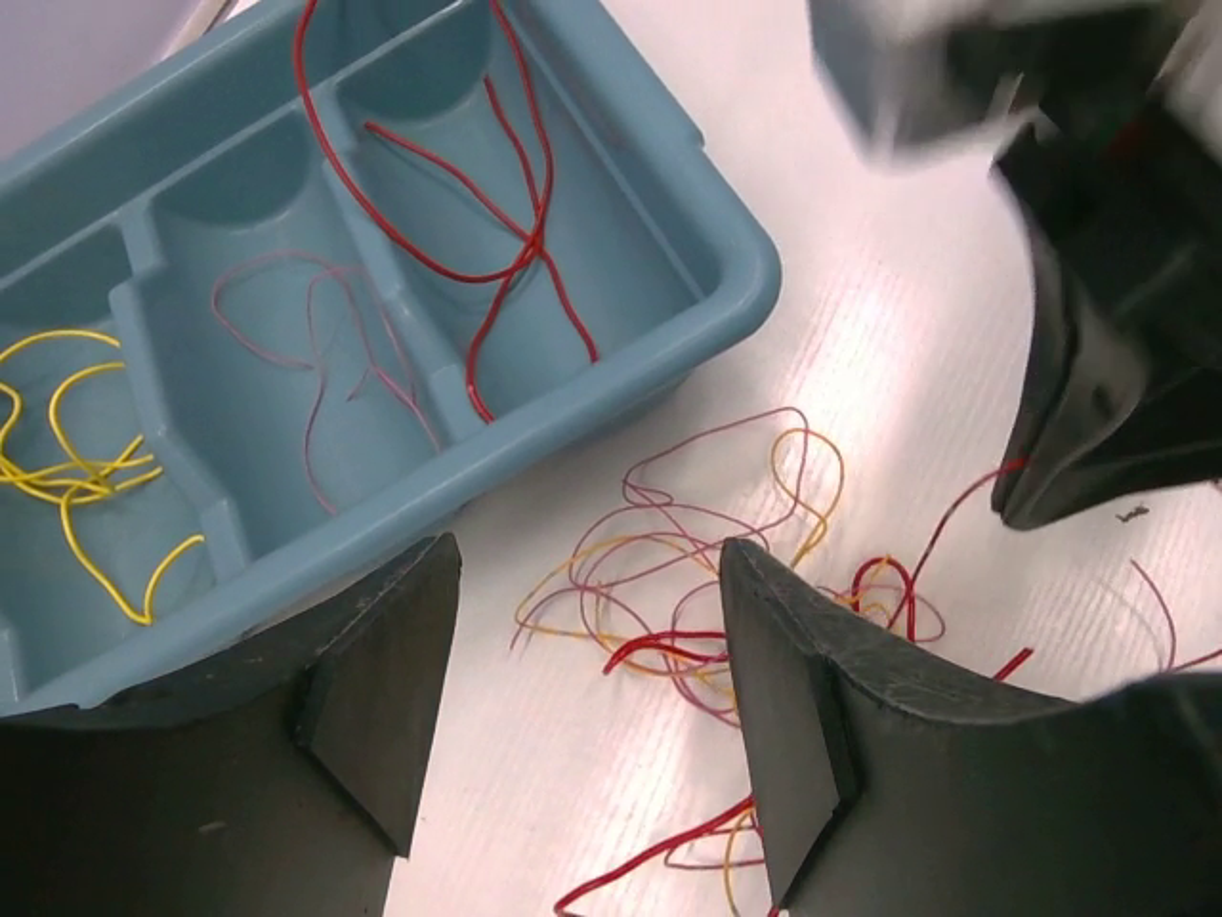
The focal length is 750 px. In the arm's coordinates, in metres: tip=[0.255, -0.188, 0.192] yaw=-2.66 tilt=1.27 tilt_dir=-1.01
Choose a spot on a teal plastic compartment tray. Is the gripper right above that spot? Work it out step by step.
Teal plastic compartment tray: pixel (736, 316)
Spot straight below the gripper: (715, 659)
Gap right in the picture ~ 0.026 m
Gap up in the picture ~ 0.105 m
Picture right, in the arm's axes = (cos(yaw), sin(yaw)) = (cos(-2.66), sin(-2.66)) = (-0.886, -0.463)
Picture up, in the arm's axes = (-sin(yaw), cos(yaw)) = (0.463, -0.886)
Move = gap right * picture right + gap up * picture up = 0.026 * (-0.886, -0.463) + 0.105 * (0.463, -0.886) = (0.026, -0.105) m
Goal = tip + move = (0.255, -0.188) + (0.026, -0.105) = (0.281, -0.293) m
Length of the move = sqrt(0.026**2 + (-0.105)**2) = 0.108 m
Lined up (within 0.02 m)? 0.108 >= 0.02, so no
